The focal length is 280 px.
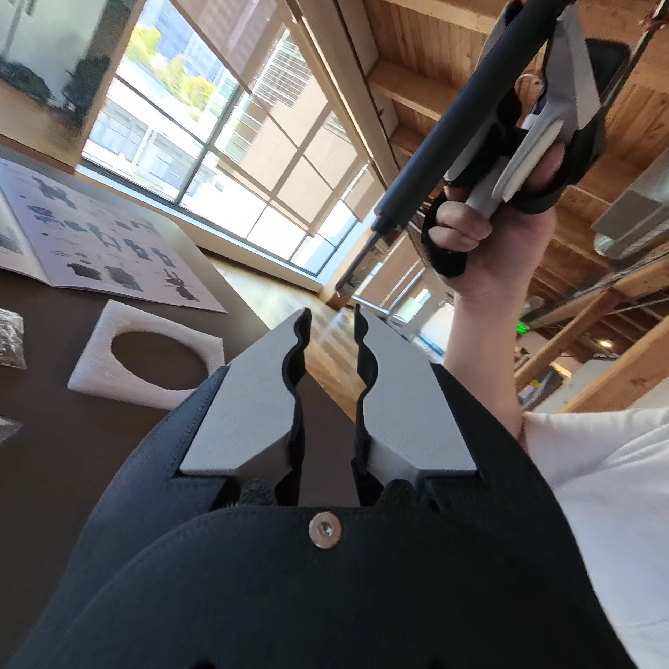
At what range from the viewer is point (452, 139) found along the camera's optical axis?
11.9 centimetres

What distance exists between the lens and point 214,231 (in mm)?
3843

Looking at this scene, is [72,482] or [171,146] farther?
[171,146]

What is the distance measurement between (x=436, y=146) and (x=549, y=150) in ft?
0.308

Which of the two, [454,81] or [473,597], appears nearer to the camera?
[473,597]

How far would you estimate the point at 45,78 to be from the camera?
1.841 metres

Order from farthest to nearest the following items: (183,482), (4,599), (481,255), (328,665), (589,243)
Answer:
(589,243), (481,255), (4,599), (183,482), (328,665)

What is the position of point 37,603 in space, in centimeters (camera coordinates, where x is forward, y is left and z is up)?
(11.8, 12.5, -11.3)

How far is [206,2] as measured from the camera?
8.219 feet

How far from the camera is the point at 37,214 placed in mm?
327

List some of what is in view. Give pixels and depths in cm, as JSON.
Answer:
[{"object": "round cut-out", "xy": [101, 358], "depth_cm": 21.8}, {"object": "printed instruction sheet", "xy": [90, 239], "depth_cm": 35.9}]

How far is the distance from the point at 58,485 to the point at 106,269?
0.267 meters

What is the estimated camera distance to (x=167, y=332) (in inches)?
11.97

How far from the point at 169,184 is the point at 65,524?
417.0cm

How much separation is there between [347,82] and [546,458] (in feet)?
15.458

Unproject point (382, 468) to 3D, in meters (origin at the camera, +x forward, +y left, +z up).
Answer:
(0.070, -0.012, -0.034)

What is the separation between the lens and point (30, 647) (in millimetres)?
42

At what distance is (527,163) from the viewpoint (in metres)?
0.159
